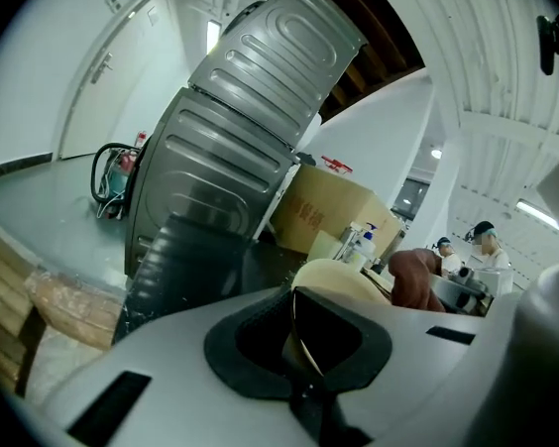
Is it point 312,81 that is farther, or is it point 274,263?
point 312,81

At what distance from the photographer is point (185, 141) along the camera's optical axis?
1.377ft

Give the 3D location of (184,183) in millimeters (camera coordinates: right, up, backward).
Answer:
(-340, 138, -480)

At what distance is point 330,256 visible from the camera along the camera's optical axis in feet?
1.331

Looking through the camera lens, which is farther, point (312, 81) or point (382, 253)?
point (382, 253)

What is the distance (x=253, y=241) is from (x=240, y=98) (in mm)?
481

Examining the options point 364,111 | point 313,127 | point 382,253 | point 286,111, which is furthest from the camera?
point 364,111

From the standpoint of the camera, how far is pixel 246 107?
17.22 inches

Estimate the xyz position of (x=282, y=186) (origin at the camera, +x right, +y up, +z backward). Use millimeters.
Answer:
(15, 170, -676)

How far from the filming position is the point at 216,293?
17.6cm

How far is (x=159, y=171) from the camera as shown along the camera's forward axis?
426mm

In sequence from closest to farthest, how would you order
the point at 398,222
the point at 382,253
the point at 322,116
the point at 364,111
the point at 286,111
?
1. the point at 286,111
2. the point at 398,222
3. the point at 382,253
4. the point at 364,111
5. the point at 322,116

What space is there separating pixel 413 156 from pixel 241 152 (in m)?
1.304

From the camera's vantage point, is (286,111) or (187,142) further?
(286,111)

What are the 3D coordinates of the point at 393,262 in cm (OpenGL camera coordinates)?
(15.2, -5.4, -16.7)

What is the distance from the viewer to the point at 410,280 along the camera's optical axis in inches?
5.37

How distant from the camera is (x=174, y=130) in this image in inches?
15.31

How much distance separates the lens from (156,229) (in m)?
0.500

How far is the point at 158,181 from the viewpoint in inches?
17.27

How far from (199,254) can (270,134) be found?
0.494 m

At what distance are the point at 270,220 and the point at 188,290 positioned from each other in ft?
3.023

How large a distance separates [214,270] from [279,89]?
2.038 ft

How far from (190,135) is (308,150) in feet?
6.399
